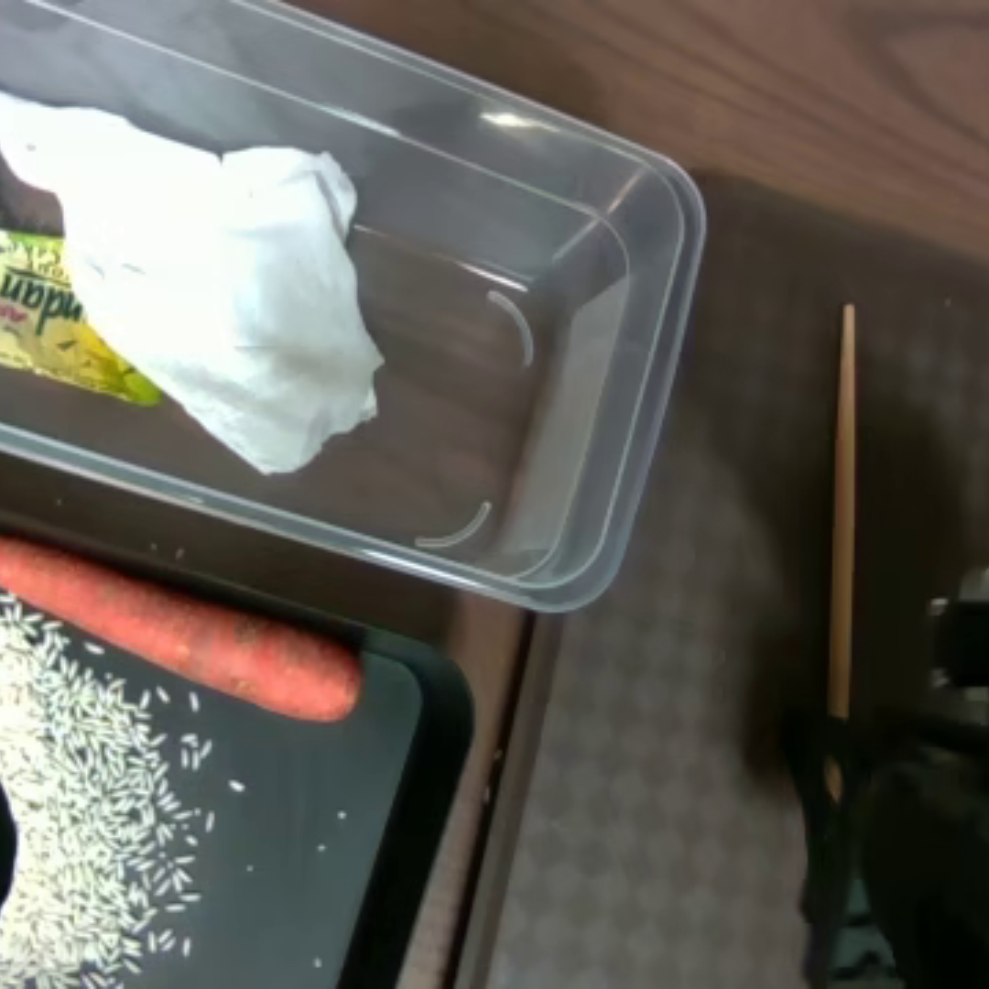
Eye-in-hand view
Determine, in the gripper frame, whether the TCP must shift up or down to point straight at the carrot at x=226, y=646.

Down

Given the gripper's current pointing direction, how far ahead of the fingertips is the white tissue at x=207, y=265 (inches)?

About 8.8 inches

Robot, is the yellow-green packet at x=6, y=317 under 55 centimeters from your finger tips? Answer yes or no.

Yes

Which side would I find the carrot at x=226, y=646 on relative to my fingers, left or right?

Left

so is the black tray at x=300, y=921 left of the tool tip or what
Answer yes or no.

Yes

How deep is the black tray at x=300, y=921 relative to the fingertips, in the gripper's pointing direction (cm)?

About 13.6 centimeters

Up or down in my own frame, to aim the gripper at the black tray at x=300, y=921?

Down

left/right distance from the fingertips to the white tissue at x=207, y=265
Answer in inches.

3.0 inches left

